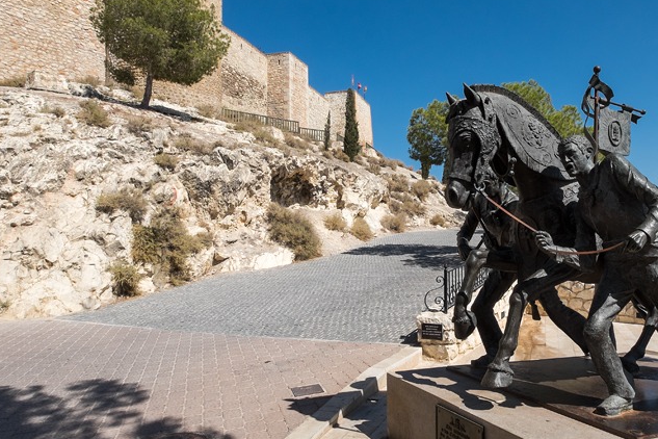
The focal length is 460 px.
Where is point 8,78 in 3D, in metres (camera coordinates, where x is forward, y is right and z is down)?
(22.11, -13.31, -6.10)

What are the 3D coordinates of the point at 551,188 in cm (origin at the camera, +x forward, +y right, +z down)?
(361, 188, -26)

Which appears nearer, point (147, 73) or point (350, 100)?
point (147, 73)

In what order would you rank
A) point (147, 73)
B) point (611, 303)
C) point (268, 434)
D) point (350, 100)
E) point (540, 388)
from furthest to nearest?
1. point (350, 100)
2. point (147, 73)
3. point (268, 434)
4. point (540, 388)
5. point (611, 303)

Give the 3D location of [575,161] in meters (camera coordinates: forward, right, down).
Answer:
(3.10, 1.82, -0.42)

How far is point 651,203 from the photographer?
269 cm

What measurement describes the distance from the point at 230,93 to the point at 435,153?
14545mm

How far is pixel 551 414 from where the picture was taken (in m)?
2.95

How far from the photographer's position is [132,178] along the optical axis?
47.6 ft

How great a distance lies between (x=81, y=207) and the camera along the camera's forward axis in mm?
13239

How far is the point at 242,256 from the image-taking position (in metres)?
16.3

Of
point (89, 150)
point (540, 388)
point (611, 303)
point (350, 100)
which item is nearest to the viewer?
point (611, 303)

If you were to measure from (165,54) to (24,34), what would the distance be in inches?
277

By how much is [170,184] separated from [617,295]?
14254 mm

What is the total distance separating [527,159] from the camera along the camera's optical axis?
3508 millimetres

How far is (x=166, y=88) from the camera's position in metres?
26.9

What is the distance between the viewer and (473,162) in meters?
3.33

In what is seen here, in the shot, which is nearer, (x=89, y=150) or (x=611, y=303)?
(x=611, y=303)

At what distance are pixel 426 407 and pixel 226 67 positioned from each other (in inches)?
1196

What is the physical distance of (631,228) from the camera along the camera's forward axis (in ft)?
9.21

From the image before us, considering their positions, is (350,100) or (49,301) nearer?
(49,301)

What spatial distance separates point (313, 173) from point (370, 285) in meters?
9.37

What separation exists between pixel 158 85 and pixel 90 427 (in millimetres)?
24591
